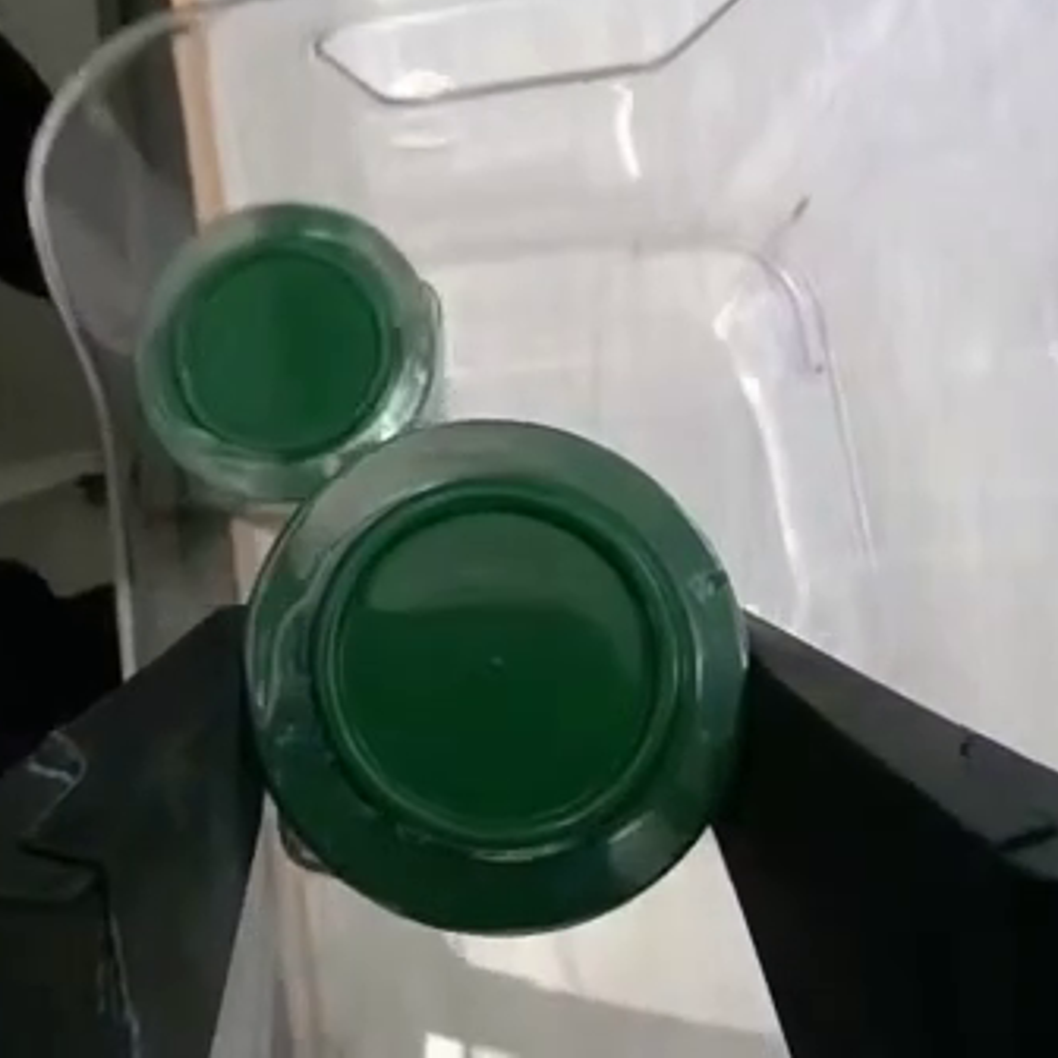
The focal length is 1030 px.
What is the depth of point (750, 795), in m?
0.089
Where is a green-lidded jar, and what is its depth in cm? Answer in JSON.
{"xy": [492, 634], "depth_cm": 8.5}
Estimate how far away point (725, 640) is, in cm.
8.6
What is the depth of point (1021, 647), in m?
0.252
